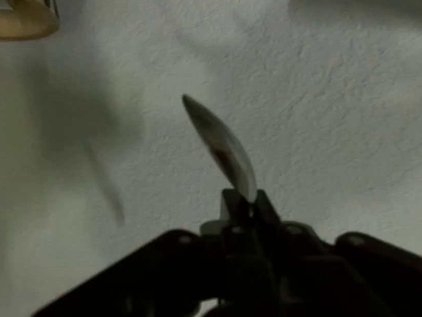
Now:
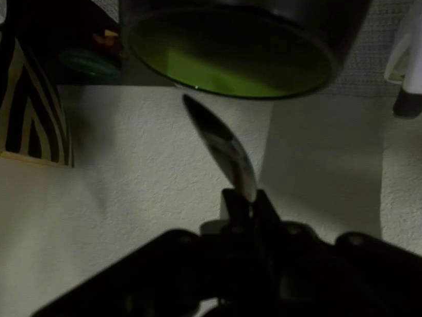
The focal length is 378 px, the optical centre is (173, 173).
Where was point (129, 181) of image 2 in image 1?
[130, 36]
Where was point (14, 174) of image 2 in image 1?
out of view
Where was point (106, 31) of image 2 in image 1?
out of view
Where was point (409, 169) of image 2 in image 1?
out of view
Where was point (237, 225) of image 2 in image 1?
on the gripper
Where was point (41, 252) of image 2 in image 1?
[41, 142]
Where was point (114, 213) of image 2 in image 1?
[117, 78]
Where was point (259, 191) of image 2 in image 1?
on the gripper
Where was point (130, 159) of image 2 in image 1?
[127, 9]
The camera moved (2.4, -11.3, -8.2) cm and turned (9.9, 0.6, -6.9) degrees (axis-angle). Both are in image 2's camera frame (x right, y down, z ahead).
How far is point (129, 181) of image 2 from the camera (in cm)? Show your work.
In image 1: (130, 36)
Lens distortion: small
With the camera's turn undone = (130, 36) rotated by (-9.9, -0.6, 6.9) degrees = (140, 102)
Disparity in y = 102 - 181 = -79 px
Pixels from centre = 102 - 173 = -71 px
Depth = (focal length * move down - pixels from centre * move ahead) / disparity = (378 * (-11.3) - (-71) * (-8.2)) / (-79) = (-4271.4 - 582.2) / (-79) = -4853.6 / (-79) = 61.4 cm
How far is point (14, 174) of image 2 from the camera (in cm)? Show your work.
In image 1: out of view, so can't triangulate
Depth by eye ~ 76.3 cm
